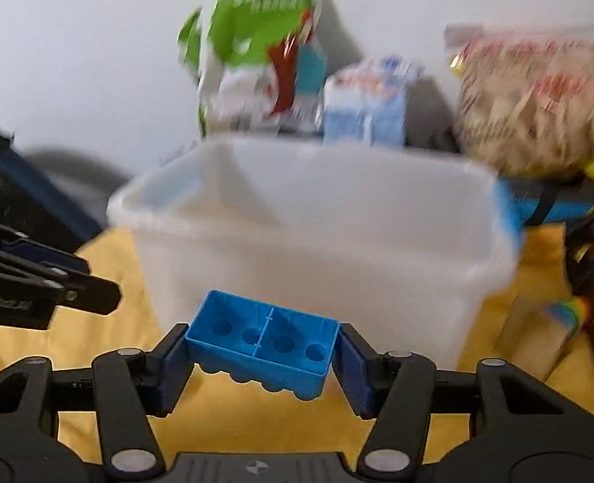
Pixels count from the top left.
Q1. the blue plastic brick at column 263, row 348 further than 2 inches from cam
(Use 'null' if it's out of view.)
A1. Yes

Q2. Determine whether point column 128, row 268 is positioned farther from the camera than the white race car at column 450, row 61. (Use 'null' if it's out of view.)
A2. null

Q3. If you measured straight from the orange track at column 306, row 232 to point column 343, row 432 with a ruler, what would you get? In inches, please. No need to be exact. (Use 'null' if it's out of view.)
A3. null

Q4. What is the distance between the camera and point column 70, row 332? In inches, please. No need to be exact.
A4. Depth: 14 inches.

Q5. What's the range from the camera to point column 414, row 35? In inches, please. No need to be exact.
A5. Looks like 23 inches.

